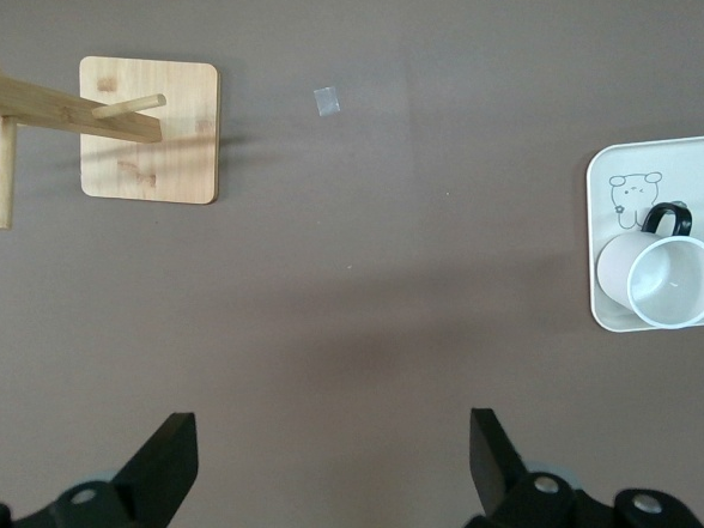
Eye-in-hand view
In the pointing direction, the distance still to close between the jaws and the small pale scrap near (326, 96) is 15.2 in.
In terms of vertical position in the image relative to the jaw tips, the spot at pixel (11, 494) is further down.
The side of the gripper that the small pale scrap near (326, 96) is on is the left.
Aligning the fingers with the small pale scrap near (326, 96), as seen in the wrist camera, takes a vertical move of 7.9 in up.
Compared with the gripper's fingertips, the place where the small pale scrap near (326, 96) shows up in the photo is higher.
